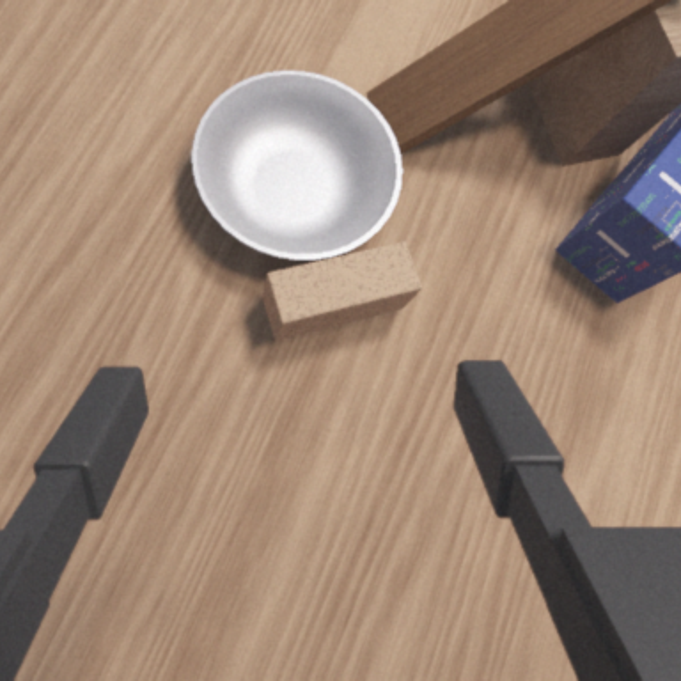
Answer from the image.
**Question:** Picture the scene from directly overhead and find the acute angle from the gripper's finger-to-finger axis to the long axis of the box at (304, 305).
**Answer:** Approximately 16 degrees.

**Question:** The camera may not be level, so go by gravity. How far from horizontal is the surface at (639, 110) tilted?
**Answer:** Approximately 90 degrees.

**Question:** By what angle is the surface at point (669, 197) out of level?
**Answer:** Approximately 0 degrees.

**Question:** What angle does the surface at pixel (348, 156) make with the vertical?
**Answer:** Approximately 58 degrees.

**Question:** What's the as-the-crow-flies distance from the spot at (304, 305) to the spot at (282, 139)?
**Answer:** Approximately 16 cm.

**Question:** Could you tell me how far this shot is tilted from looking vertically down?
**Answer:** Approximately 19 degrees.

